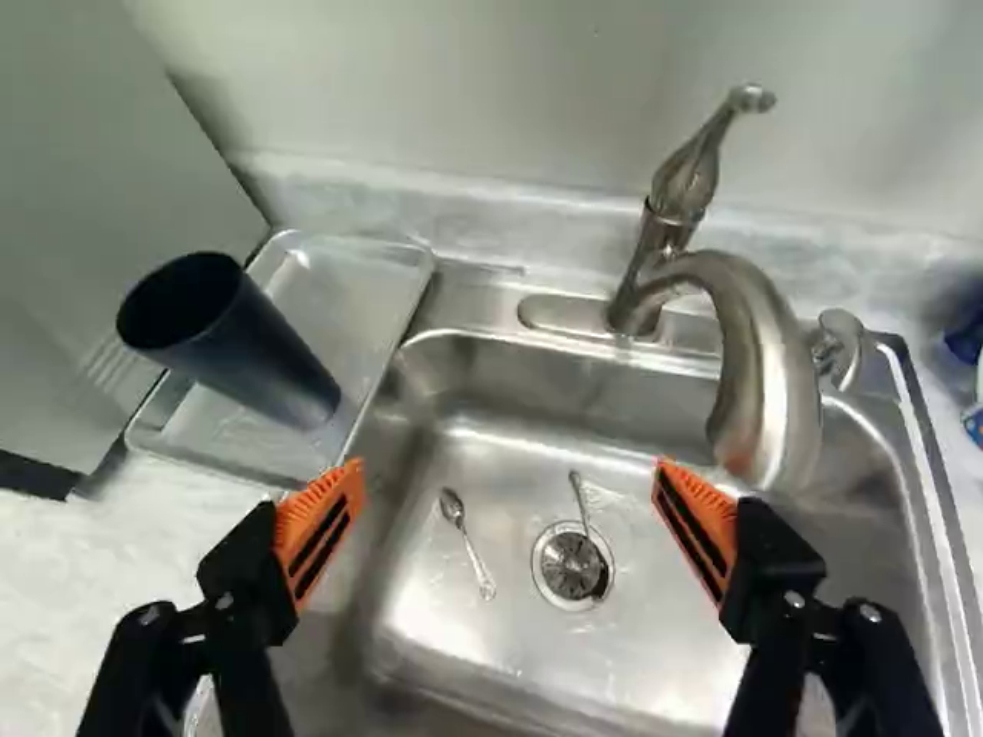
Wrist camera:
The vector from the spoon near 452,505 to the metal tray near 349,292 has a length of 32.9 centimetres.
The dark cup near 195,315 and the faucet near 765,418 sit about 40.3 centimetres from each other.
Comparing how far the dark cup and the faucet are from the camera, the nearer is the faucet.
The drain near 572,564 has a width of 10.9 centimetres.
